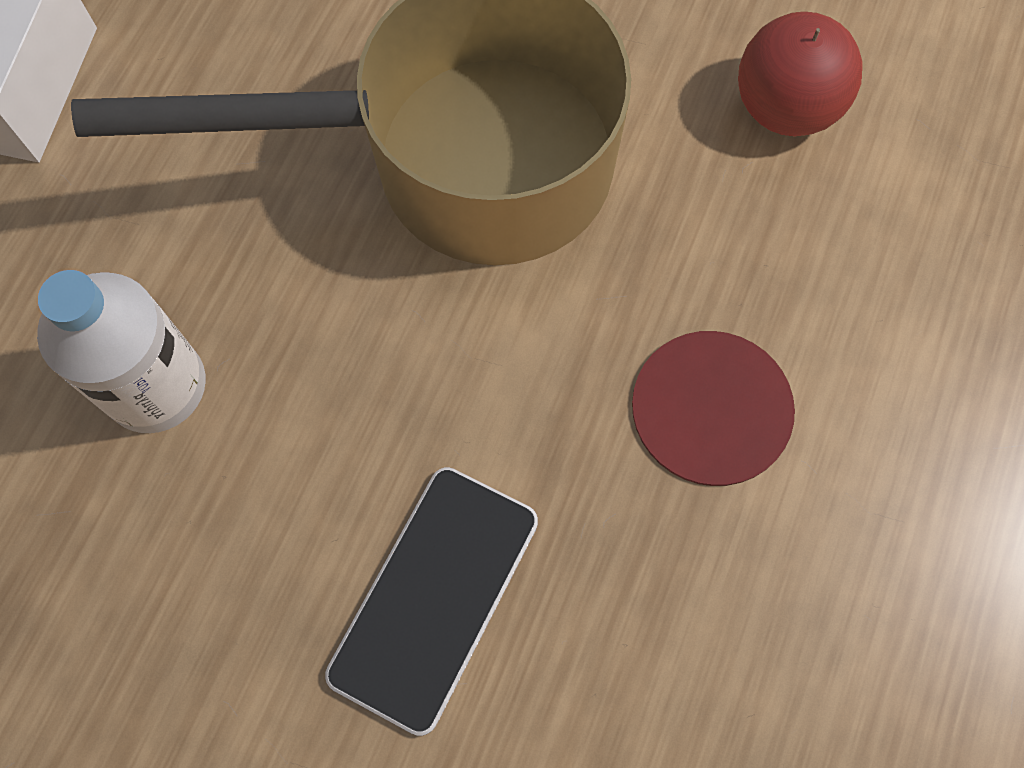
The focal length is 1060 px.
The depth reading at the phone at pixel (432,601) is 63.9cm.
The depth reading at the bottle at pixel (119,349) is 58.4cm.
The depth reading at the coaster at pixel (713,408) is 68.2cm.
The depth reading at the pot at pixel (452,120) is 75.3cm.
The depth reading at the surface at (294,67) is 77.3cm.
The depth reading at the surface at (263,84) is 76.8cm.
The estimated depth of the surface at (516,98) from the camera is 75.8cm.
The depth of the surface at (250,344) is 70.2cm.
